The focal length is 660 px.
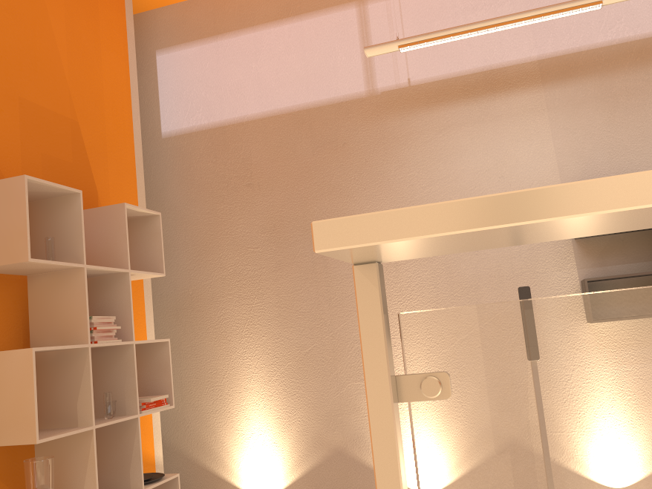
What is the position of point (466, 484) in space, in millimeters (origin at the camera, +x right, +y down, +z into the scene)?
(155, 265, 723)

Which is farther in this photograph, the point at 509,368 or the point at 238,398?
the point at 238,398

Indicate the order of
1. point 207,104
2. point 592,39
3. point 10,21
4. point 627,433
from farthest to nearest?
point 207,104, point 592,39, point 10,21, point 627,433

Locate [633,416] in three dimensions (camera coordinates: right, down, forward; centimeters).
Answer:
(32, 18, 68)

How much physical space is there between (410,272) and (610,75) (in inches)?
70.6

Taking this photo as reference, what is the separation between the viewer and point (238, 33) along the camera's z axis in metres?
5.03

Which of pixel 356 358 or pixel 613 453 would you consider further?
pixel 356 358

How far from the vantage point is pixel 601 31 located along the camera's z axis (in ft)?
14.0

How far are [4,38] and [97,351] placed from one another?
1.78 m

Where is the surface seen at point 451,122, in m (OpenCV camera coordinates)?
(0.85, -0.83, 4.49)

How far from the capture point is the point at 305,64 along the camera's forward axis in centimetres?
484

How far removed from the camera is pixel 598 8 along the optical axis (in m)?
3.73

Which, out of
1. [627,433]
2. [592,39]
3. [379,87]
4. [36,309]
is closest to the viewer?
[627,433]

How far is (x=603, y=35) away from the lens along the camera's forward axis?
14.0 feet

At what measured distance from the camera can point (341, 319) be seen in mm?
4571

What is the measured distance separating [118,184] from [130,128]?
1.57ft

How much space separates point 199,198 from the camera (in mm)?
4987

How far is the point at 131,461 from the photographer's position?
3.56 m

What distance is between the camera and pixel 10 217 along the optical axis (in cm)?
299

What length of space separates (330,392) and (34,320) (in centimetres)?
203

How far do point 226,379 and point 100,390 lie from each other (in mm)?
1243

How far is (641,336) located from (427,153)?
12.8ft

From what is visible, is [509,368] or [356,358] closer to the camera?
[509,368]
